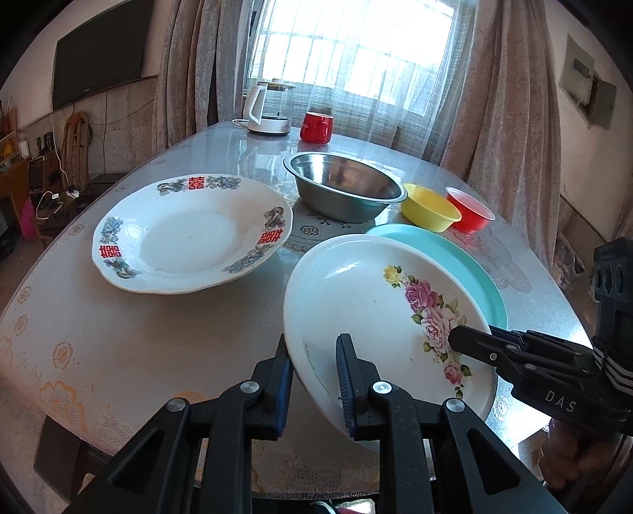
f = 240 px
Length of the straight line joining the tabletop at (139, 355) and the rose plate at (379, 316) in centimetres? 17 cm
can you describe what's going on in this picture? black grippers reach over a shiny patterned table set with plates, bowls, a mug and a kettle, in a room with a bright curtained window.
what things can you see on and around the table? there are decorated white plates, a teal plate, metal, yellow and red bowls, a red mug, a white kettle, black grippers, curtains and a wall-mounted screen.
Can you tell if the rose plate at (379, 316) is closer to the camera than pixel (243, 86)? Yes or no? yes
Camera distance of pixel (212, 201) in centimetres? 26 cm
Depth-wise, which is further back, the tabletop at (139, 355) or the red-character plate at (190, 233)? the red-character plate
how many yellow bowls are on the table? just one
